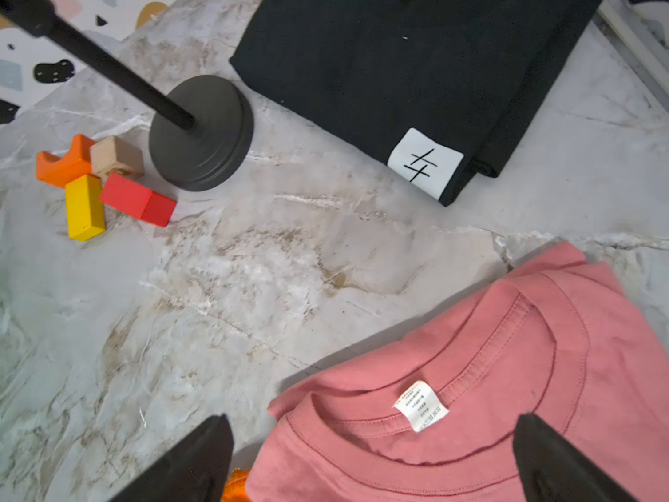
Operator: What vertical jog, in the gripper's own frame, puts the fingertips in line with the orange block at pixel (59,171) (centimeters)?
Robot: Up 2.6 cm.
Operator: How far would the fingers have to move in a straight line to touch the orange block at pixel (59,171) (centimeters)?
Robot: 40.9 cm.
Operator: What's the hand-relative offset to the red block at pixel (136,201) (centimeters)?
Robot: Left 22.2 cm, then up 0.9 cm, then forward 20.5 cm.
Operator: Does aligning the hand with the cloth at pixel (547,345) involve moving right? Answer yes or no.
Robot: Yes.
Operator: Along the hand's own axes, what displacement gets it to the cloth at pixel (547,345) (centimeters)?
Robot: Right 11.2 cm, then down 4.6 cm, then forward 9.0 cm.
